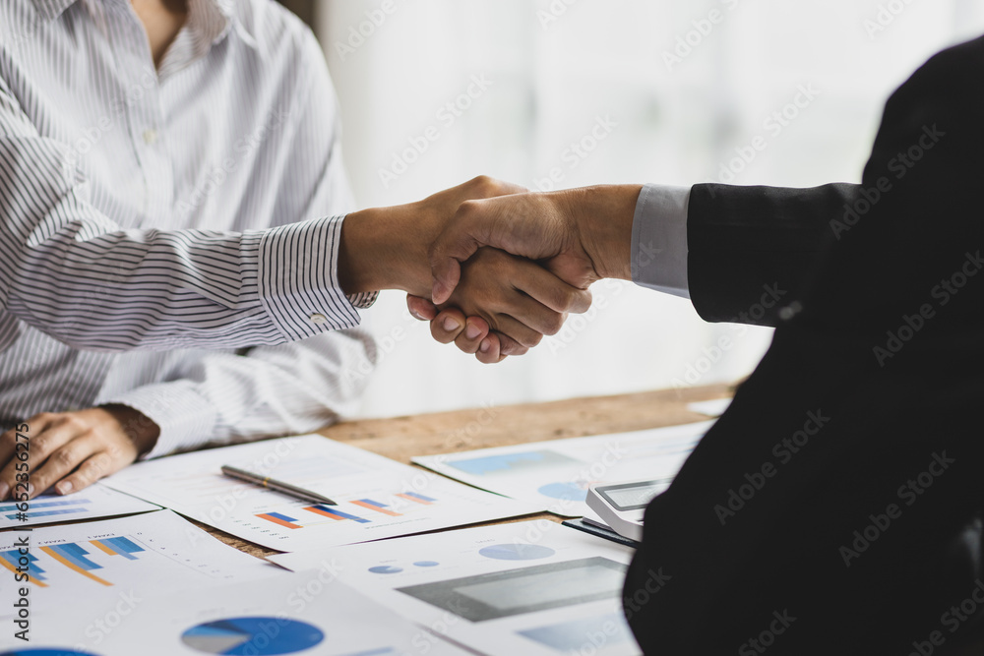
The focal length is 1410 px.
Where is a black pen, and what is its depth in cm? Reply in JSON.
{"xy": [276, 485], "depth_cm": 113.1}
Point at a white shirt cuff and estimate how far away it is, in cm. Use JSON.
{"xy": [172, 414], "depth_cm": 125.5}
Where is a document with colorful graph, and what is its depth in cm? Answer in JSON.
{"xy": [315, 470], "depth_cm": 119.2}
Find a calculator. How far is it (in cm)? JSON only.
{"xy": [625, 504], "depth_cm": 103.9}
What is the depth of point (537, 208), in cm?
129.1
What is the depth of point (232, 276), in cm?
124.4
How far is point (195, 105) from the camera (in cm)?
146.7
